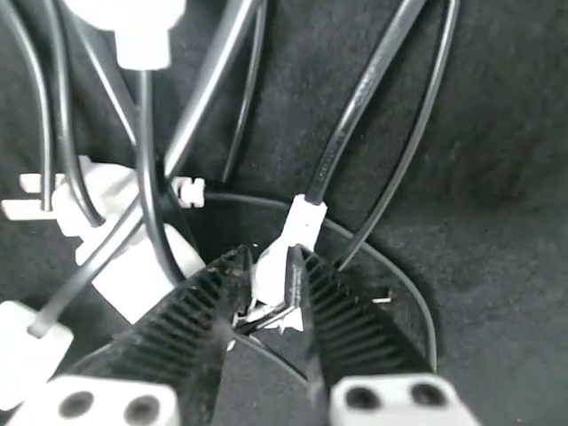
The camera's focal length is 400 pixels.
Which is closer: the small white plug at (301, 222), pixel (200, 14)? pixel (200, 14)
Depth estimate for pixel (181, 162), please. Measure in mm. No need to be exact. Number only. 106
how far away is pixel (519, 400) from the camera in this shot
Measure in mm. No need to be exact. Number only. 183
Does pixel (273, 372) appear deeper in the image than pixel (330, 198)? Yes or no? Yes.
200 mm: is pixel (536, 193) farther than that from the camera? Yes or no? No.
